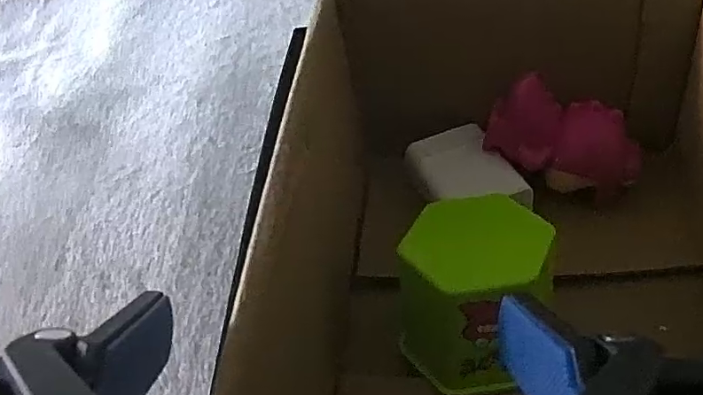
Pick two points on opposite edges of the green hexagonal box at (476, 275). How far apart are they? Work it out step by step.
Actual size ≈ 6.2 cm
Edge pixels: (474, 197), (481, 394)
Size in the image = √((481 − 474)² + (394 − 197)²) = 197 px
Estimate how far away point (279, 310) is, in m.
0.16
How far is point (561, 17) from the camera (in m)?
0.23
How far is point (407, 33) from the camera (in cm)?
24.0
